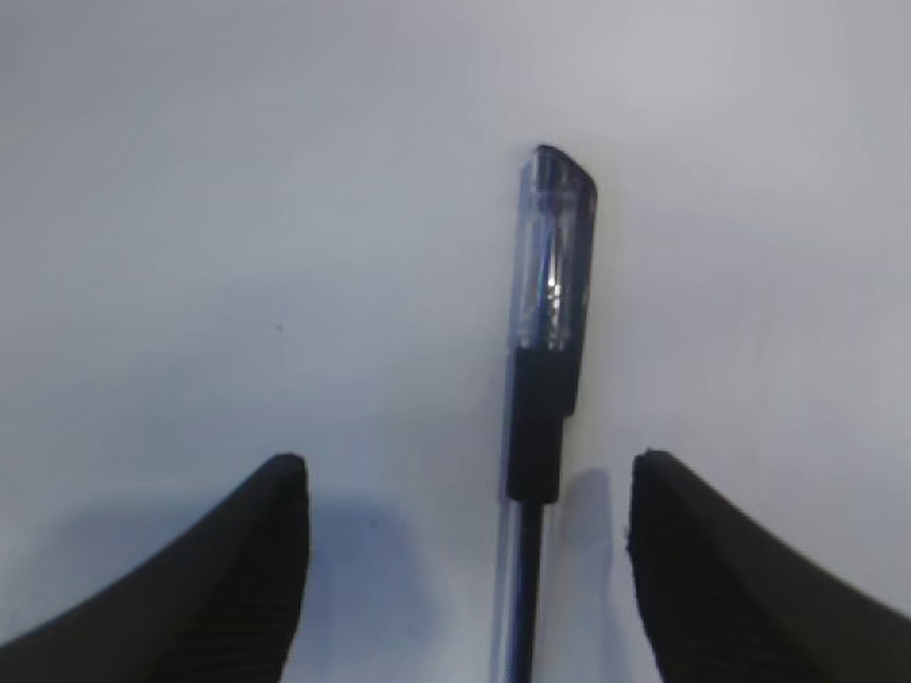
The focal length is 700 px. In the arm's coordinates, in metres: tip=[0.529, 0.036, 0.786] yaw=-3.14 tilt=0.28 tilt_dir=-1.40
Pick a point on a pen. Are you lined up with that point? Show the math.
Pen: at (540, 427)
Going straight down, the gripper lands at: (473, 468)
Offset right in the picture ≈ 0.013 m
Offset up in the picture ≈ 0.010 m
Picture right, in the arm's axes = (cos(yaw), sin(yaw)) = (cos(-3.14), sin(-3.14)) = (-1.000, -0.002)
Picture up, in the arm's axes = (-sin(yaw), cos(yaw)) = (0.002, -1.000)
Move = offset right * picture right + offset up * picture up = 0.013 * (-1.000, -0.002) + 0.010 * (0.002, -1.000) = (-0.013, -0.010) m
New position = tip + move = (0.529, 0.036) + (-0.013, -0.010) = (0.516, 0.026) m
Distance to move = sqrt((-0.013)^2 + (-0.010)^2) = 0.016 m
Lined up (within 0.02 m)? 0.016 < 0.02, so yes
